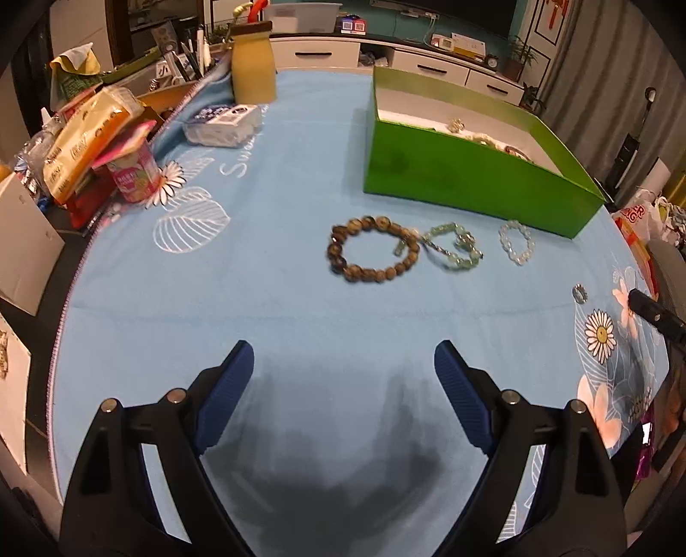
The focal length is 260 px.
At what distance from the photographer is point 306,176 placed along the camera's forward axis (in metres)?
0.234

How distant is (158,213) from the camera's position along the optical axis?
0.197 meters

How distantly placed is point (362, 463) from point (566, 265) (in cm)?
27.4

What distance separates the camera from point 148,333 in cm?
14.1

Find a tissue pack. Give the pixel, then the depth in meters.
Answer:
(223, 124), 0.234 meters

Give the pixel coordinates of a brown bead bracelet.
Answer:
(373, 249)

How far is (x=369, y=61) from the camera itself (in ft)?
4.551

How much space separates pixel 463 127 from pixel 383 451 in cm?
39.7

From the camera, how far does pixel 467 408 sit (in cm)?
7.8

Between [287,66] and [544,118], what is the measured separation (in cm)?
246.5

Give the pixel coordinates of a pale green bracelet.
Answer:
[455,251]

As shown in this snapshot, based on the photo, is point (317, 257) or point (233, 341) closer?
point (233, 341)

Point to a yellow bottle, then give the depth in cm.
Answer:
(253,71), 28.2 cm

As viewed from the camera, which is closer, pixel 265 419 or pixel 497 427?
pixel 497 427

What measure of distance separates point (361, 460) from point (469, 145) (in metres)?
0.225

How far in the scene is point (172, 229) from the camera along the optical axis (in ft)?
0.617

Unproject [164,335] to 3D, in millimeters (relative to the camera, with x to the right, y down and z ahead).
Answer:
(-118, 42, 142)

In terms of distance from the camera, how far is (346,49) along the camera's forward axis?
4.089 feet

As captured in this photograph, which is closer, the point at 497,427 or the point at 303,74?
the point at 497,427

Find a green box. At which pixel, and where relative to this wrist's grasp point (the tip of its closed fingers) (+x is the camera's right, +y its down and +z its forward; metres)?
(472, 172), offset (0.108, -0.118, 0.060)

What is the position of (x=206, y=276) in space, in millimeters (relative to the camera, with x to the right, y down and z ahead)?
(-96, 3, 169)

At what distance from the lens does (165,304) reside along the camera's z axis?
6.04 inches

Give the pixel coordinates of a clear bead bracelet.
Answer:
[517,242]
